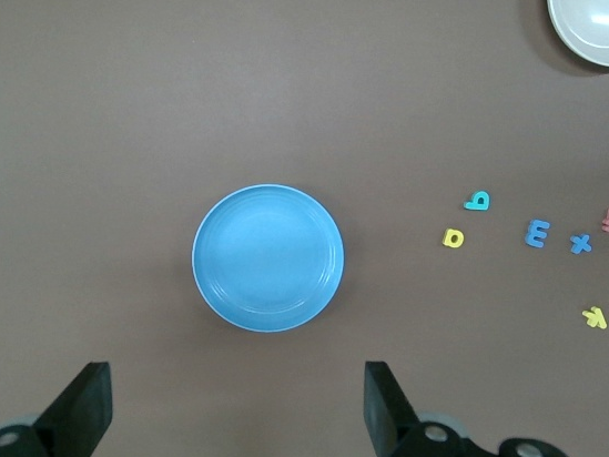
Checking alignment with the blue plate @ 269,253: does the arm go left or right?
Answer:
I'd say right.
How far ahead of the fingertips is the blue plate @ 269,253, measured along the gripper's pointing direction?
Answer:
Roughly 41.2 centimeters ahead of the tips.
